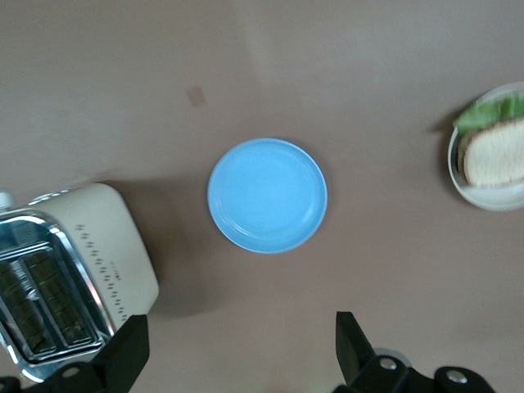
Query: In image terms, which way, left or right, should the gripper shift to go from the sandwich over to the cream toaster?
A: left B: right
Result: A
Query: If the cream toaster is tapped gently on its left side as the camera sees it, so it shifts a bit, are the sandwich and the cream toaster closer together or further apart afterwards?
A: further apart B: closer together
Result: B
